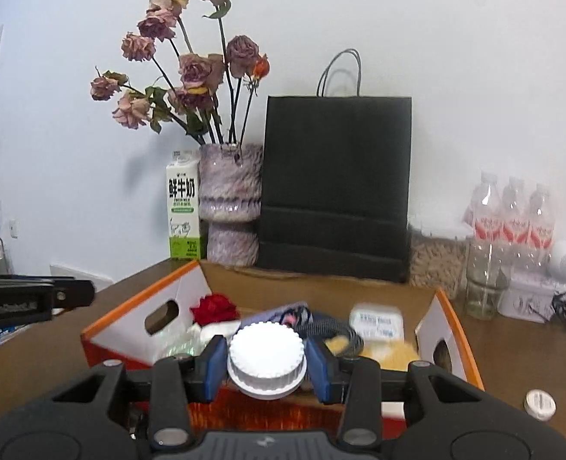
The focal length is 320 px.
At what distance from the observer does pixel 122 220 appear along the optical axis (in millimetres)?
855

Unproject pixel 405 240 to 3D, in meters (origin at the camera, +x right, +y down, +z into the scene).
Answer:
(0.197, 0.014, 0.490)

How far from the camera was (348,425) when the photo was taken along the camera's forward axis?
5.7cm

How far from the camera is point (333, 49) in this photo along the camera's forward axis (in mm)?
568

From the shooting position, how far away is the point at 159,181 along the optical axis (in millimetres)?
779

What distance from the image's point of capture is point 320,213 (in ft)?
1.76

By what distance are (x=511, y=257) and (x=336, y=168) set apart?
34.5cm

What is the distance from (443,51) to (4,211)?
1.85 metres

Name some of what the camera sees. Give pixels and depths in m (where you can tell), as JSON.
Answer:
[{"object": "glass jar", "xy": [484, 279]}, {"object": "black paper bag", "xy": [335, 183], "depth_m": 0.519}, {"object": "small white round lid", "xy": [540, 404]}, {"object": "mottled purple vase", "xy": [230, 205], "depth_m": 0.581}, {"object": "white packet", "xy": [376, 322], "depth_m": 0.329}, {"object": "milk carton", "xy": [182, 210], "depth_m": 0.647}]

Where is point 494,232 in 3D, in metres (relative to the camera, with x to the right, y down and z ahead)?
(0.373, -0.006, 0.479)

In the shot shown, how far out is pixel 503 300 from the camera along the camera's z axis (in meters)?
0.43

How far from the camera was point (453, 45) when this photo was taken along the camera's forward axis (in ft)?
1.58

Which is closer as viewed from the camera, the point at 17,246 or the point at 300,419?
the point at 300,419

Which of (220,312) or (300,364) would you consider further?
(220,312)

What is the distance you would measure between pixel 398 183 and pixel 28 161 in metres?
1.36

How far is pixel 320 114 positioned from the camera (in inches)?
20.06

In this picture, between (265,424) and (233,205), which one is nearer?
(265,424)

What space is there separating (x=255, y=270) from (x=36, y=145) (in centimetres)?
115.9
